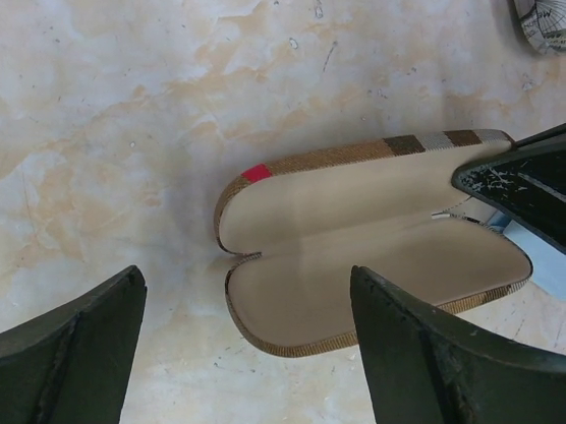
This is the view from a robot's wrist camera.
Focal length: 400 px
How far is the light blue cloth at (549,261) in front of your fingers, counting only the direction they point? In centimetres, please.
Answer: 6.9
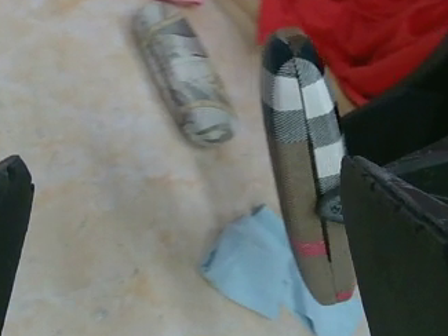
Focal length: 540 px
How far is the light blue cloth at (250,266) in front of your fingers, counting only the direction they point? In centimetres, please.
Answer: 10.2
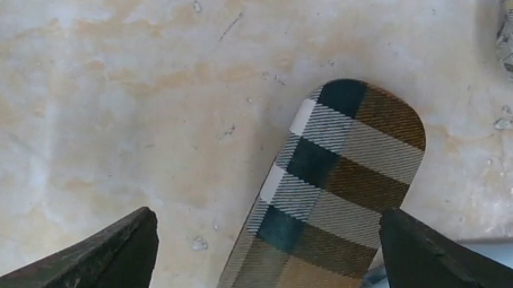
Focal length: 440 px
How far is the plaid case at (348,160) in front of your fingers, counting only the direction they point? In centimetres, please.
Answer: 4.0
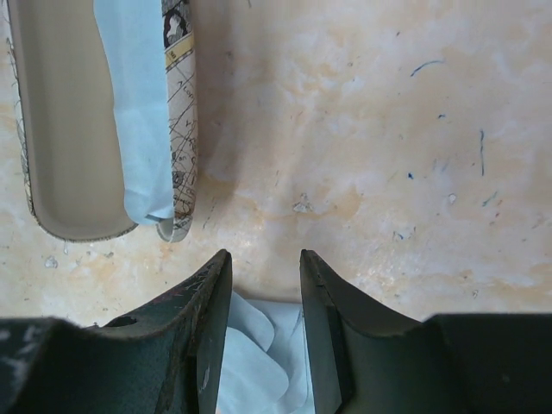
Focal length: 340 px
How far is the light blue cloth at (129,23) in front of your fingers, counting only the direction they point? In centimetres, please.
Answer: 11.7
